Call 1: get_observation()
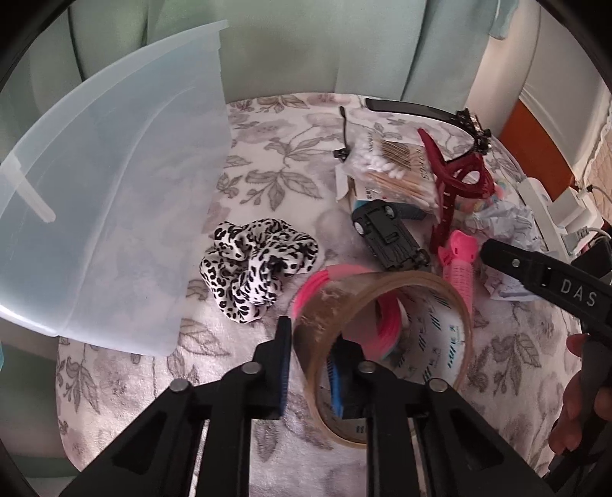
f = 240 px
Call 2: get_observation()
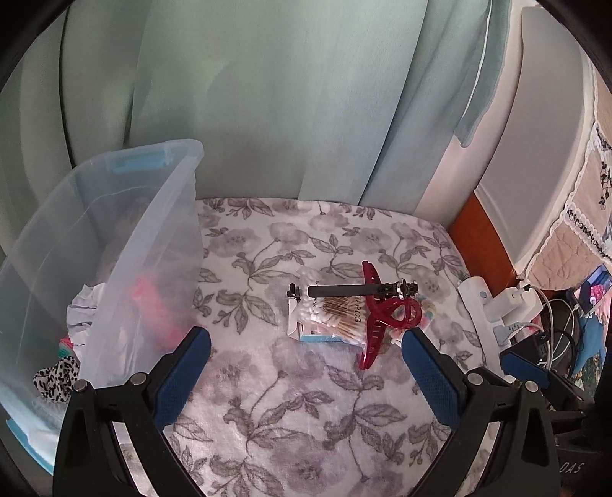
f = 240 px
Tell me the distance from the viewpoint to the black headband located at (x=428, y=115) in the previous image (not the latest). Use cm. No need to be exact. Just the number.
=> 11
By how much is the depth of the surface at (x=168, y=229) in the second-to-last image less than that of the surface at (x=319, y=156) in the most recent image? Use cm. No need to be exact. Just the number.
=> 18
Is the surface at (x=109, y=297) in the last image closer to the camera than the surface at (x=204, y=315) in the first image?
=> yep
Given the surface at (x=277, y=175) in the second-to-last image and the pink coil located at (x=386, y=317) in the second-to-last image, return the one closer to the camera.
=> pink coil located at (x=386, y=317) in the second-to-last image
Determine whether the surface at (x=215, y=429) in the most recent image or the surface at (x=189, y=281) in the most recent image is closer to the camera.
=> surface at (x=215, y=429) in the most recent image
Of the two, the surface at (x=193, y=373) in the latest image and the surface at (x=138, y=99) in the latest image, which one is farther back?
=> surface at (x=138, y=99) in the latest image
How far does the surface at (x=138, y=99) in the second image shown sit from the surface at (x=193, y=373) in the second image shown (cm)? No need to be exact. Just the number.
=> 34
